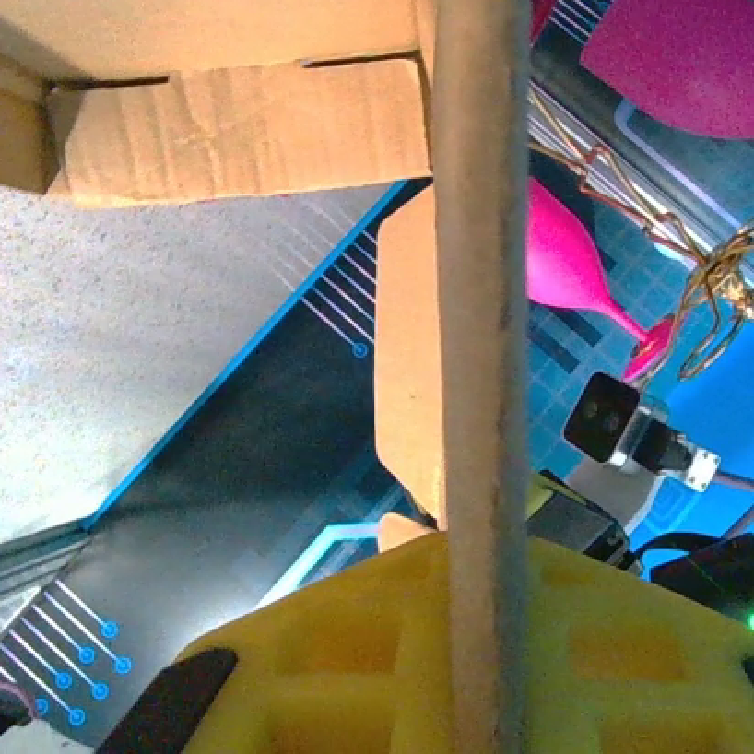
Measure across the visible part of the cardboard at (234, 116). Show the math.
Actual span ≈ 4.9 cm
Endpoints: (230, 68), (242, 195)
Span in pixels = √((242 - 230)² + (195 - 68)²) = 128 px
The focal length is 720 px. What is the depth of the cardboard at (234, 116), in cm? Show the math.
Depth = focal length × actual span / span in pixels = 720 × 4.9 / 128 = 27.6 cm
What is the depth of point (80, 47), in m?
0.246
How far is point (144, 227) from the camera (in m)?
0.439
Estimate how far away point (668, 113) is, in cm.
40.3
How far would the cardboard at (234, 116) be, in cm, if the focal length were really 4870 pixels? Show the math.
Depth = focal length × actual span / span in pixels = 4870 × 4.9 / 128 = 186.4 cm
